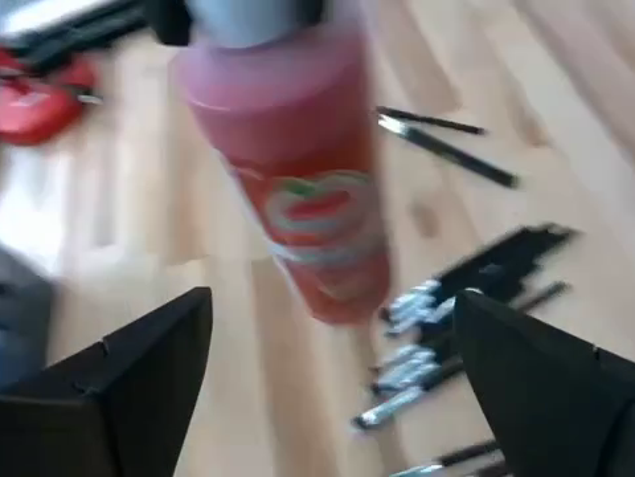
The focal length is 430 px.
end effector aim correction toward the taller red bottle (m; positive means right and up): -0.015, 0.059
